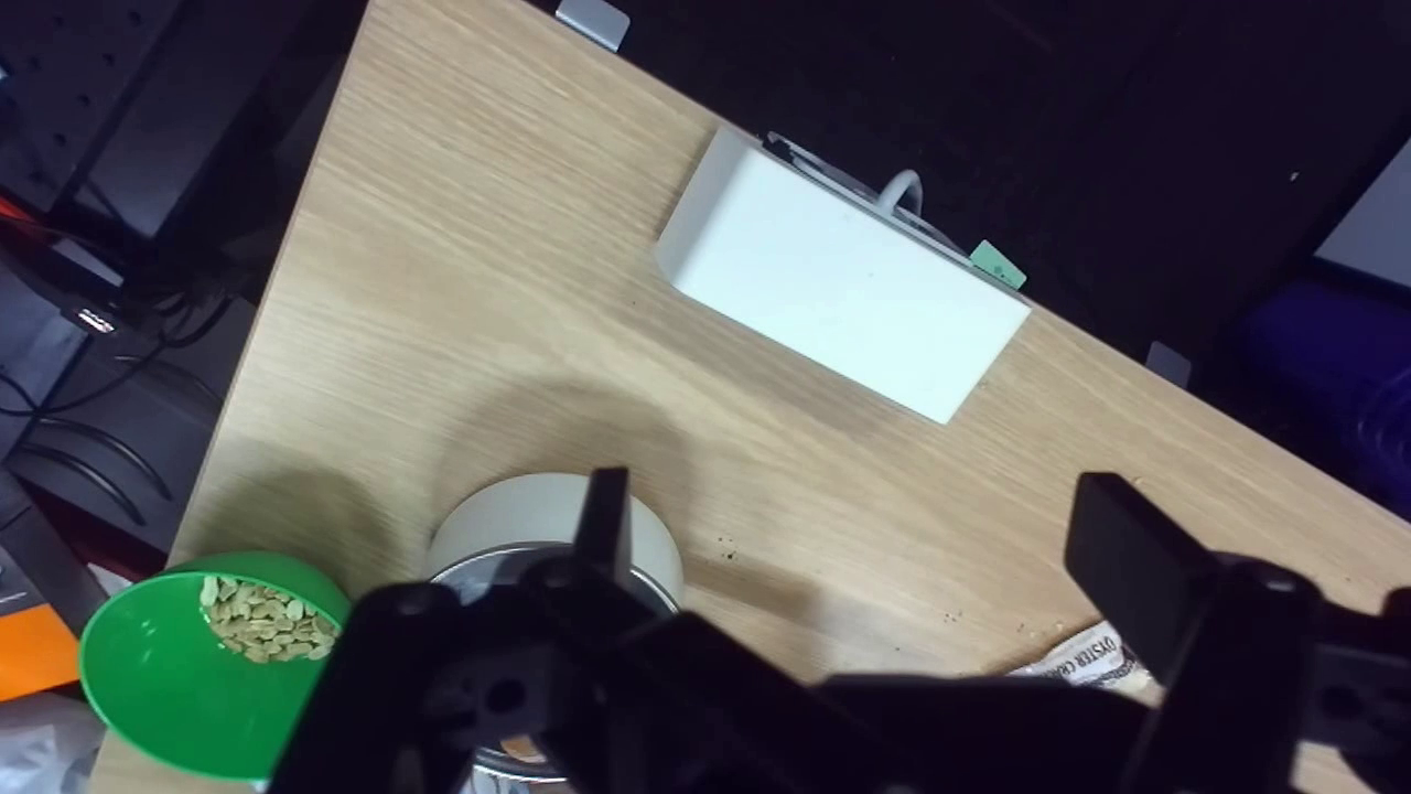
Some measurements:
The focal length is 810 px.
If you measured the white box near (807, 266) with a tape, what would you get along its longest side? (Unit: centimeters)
18.2 cm
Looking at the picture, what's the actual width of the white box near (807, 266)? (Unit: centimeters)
7.7 cm
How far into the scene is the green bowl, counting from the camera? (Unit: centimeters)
46.4 cm
